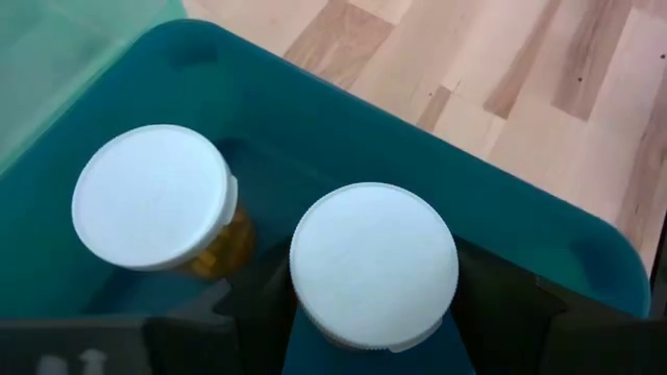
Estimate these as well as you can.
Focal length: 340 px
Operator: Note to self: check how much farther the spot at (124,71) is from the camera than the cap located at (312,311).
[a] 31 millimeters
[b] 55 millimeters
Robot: a
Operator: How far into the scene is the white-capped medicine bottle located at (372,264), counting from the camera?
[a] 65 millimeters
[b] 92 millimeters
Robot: b
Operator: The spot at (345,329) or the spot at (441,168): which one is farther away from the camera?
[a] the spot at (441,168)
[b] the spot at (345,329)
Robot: a
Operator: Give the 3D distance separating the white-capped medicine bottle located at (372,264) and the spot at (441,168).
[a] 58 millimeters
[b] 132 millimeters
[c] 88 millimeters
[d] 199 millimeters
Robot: a
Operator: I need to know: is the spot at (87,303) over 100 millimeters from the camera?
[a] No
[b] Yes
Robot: b
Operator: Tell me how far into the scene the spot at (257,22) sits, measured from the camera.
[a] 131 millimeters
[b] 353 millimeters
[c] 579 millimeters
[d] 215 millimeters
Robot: d
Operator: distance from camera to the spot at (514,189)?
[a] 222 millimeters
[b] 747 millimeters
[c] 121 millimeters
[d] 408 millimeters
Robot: c
